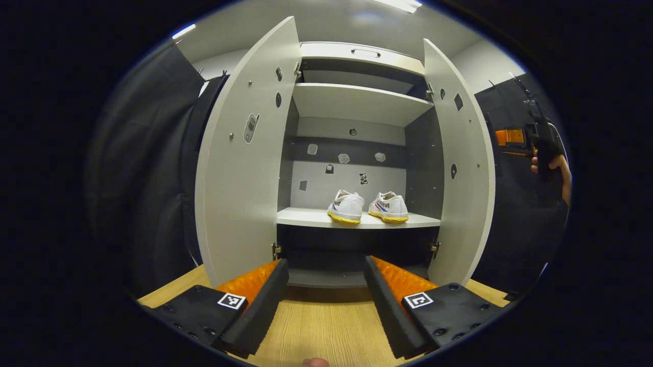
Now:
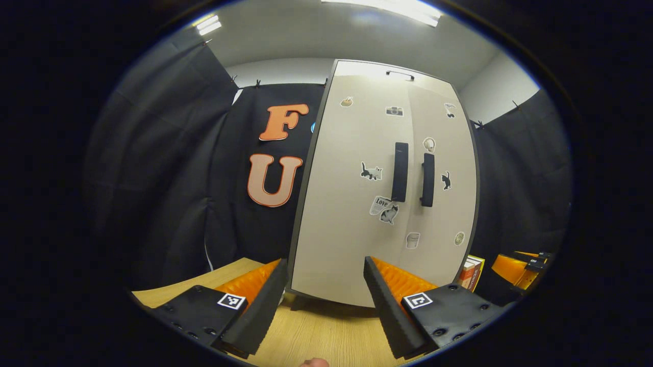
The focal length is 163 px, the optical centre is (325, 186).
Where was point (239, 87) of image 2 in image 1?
[205, 80]
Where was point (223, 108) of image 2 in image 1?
[189, 102]
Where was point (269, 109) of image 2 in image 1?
hidden
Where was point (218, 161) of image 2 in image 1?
[187, 155]
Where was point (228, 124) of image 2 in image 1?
[195, 117]
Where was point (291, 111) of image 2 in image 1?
hidden
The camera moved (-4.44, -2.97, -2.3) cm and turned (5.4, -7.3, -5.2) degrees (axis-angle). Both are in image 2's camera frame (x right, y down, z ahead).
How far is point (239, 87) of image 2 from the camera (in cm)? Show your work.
Match in image 1: (205, 80)
Lens distortion: too large to triangulate
Estimated depth ≈ 93.3 cm
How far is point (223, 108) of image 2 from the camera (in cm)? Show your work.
Match in image 1: (189, 102)
Lens distortion: too large to triangulate
Estimated depth ≈ 82.2 cm
